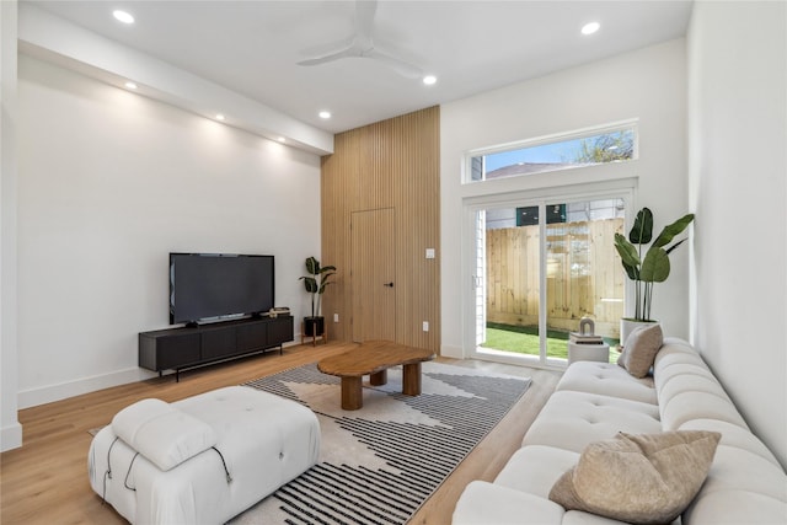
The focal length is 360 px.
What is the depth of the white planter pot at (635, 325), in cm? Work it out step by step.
Edge pixels: (620, 345), (656, 320)
Physical size ≈ 41.3 cm
Apparent size = √((656 - 620)² + (345 - 320)²) = 44 px
Distance from the camera = focal length · physical size / apparent size = 360 · 41.3 / 44 = 337.9 cm
